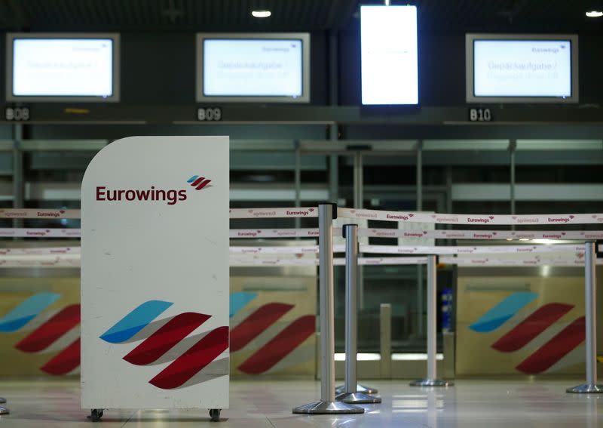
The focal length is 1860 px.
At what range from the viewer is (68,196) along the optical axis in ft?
80.5

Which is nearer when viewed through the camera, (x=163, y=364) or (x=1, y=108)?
(x=163, y=364)

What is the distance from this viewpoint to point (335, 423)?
10.6 metres

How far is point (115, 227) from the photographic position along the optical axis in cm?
1086

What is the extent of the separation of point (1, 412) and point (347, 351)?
2.67 metres

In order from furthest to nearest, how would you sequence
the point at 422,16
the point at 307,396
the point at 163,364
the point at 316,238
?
the point at 422,16
the point at 316,238
the point at 307,396
the point at 163,364

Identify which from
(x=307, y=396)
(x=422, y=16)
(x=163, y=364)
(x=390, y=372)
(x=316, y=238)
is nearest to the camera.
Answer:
(x=163, y=364)

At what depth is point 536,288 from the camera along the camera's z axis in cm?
2055

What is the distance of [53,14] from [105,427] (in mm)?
18099

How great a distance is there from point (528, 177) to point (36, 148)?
260 inches

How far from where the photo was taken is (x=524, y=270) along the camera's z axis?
68.2 ft

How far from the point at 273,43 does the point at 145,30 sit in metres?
6.49

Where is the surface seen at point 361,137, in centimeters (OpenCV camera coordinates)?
(94, -119, 2917)

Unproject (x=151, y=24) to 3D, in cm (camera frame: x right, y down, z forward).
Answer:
(-230, -291, 2870)

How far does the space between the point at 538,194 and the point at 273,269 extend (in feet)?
19.4

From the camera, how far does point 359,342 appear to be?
2039 cm

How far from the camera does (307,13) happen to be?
27.7 metres

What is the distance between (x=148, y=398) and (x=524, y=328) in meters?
10.3

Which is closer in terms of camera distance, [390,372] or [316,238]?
[390,372]

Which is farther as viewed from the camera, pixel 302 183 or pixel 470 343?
pixel 302 183

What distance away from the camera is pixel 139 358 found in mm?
10719

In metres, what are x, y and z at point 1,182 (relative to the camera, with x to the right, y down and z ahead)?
(-3.96, -0.42, 24.55)

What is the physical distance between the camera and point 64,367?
19.8 metres
